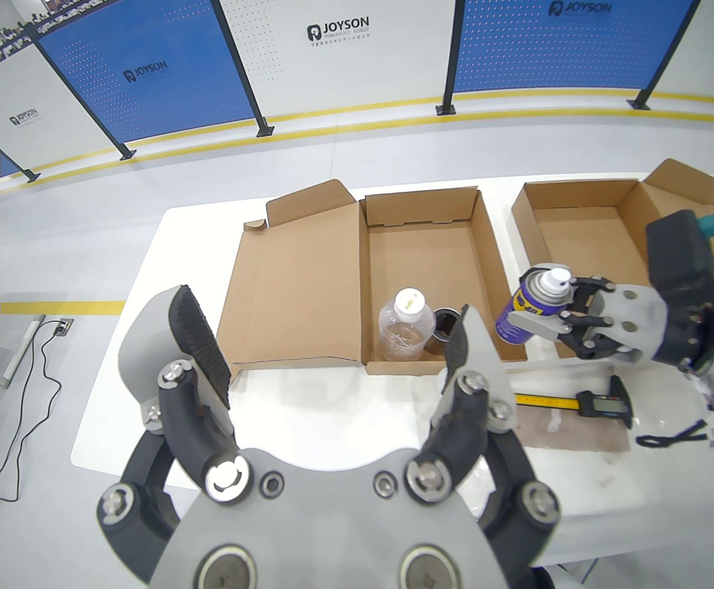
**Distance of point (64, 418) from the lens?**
1.27 metres.

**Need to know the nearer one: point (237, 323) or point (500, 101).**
Point (237, 323).

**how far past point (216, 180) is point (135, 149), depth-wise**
0.45 metres.

